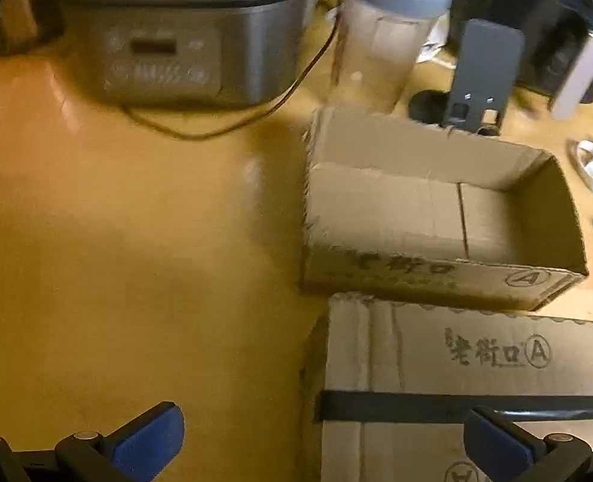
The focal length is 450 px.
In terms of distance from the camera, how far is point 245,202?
39.0 centimetres

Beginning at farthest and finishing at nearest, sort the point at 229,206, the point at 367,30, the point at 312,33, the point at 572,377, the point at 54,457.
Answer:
the point at 312,33
the point at 229,206
the point at 367,30
the point at 572,377
the point at 54,457

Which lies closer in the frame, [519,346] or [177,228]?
[519,346]

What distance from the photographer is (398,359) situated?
0.246 m

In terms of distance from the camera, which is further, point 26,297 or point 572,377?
point 26,297

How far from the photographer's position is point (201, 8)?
11.60 inches

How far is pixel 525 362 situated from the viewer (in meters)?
0.252

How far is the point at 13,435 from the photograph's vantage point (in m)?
0.273

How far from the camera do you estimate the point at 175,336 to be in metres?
0.327

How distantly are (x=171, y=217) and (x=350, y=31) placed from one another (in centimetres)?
22.2

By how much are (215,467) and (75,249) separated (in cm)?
21.5

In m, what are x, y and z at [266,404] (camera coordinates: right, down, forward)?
(-0.023, 0.119, 0.310)

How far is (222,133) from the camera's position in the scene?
42.3 cm

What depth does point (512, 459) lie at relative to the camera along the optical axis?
0.092 meters

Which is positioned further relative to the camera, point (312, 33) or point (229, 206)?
point (312, 33)

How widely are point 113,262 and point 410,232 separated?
257 millimetres

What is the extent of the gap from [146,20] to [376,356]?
296 millimetres

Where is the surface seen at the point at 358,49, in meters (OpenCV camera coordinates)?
(0.052, -0.170, 0.365)

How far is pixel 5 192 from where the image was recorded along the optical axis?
14.69 inches

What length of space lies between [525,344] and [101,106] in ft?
1.483

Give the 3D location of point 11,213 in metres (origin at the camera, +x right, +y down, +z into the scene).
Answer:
(-0.272, -0.036, 0.363)

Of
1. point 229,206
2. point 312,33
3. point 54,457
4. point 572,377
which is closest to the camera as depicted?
point 54,457

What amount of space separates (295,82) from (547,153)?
248 mm
